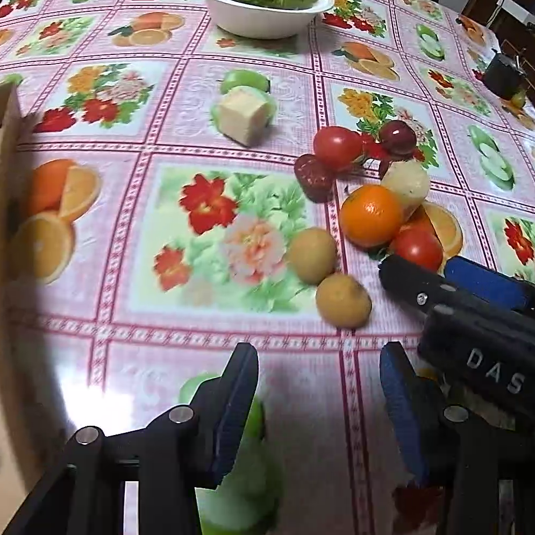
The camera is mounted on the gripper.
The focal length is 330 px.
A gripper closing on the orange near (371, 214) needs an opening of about 3.4 cm.
